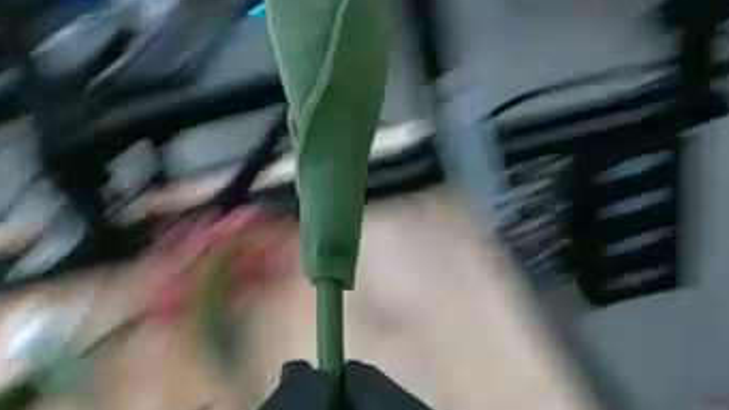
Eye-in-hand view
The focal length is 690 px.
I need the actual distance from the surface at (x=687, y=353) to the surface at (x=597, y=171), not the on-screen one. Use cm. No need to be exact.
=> About 108 centimetres apart.
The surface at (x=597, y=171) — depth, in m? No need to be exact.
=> Roughly 0.70 metres.
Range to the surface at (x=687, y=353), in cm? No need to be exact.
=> It's 159 centimetres away.
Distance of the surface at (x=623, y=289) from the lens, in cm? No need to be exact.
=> The camera is 75 centimetres from the surface at (x=623, y=289).
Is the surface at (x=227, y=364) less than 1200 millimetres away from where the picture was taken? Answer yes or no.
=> yes
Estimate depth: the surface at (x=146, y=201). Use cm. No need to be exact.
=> About 74 centimetres.
